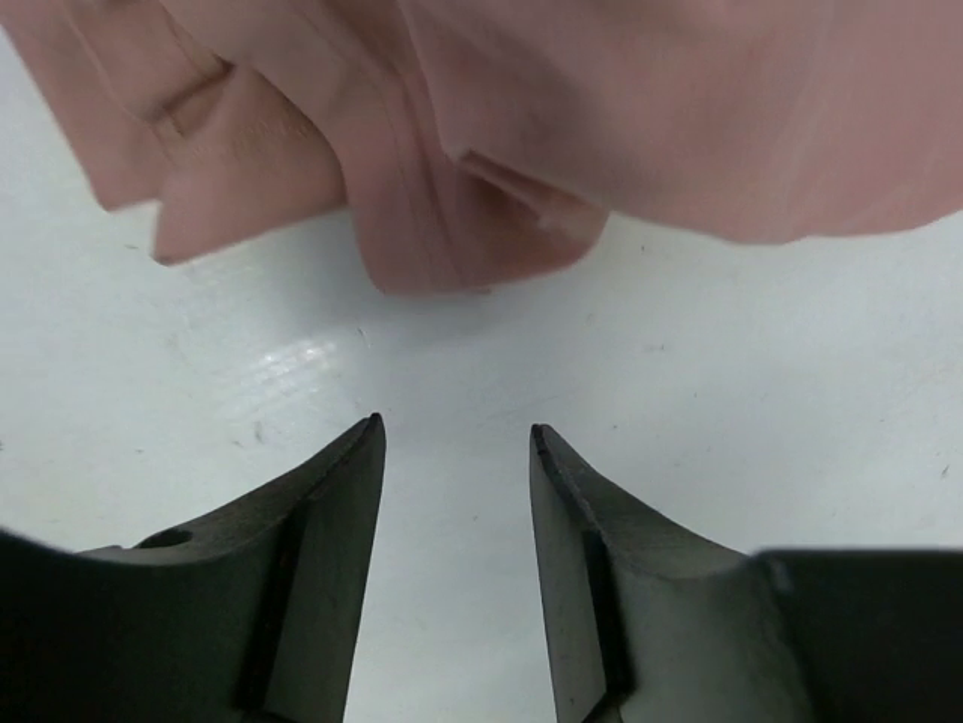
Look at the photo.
How much reach is still needed along the approach axis to get level with the pink cloth near (479, 128)? Use centimetres.

3.0 centimeters

What's the left-right separation from the fingertips to the pink cloth near (479, 128)? Use centimetres.

0.5 centimeters to the right

